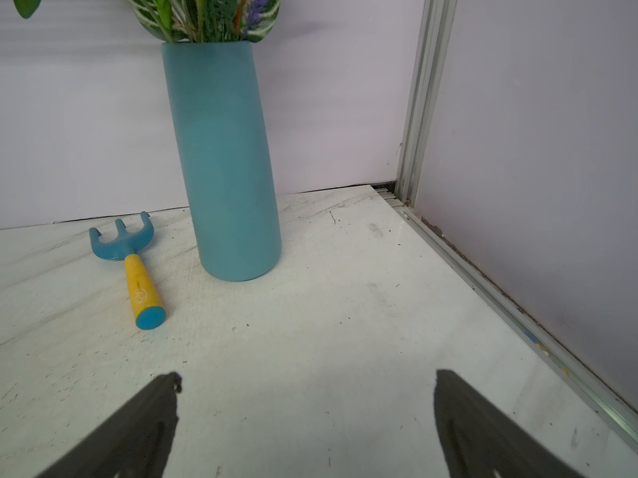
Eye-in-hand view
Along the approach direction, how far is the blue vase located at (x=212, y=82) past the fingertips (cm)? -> 17.1 centimeters
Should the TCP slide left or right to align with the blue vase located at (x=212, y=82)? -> left
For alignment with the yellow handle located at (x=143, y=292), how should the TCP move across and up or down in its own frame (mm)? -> left: 158 millimeters; down: 78 millimeters
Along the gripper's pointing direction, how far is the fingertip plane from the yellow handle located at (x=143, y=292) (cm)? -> 14.7 centimeters
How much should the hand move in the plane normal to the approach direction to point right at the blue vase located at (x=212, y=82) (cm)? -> left: 7.1 centimeters; up: 9.3 centimeters
